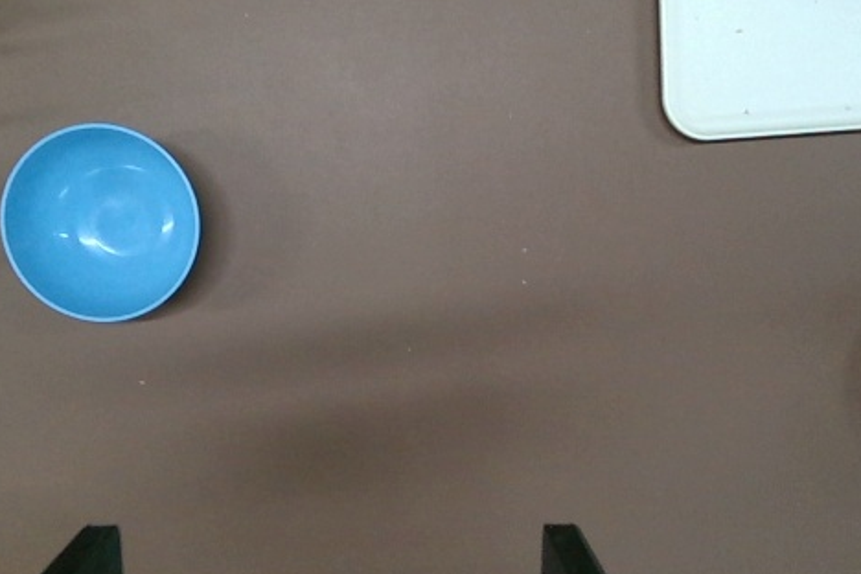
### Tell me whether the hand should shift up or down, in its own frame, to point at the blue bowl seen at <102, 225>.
Move up.

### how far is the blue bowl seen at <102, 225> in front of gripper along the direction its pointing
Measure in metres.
0.362 m more.

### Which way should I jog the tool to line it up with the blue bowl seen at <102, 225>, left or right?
Left, as far as I can tell.

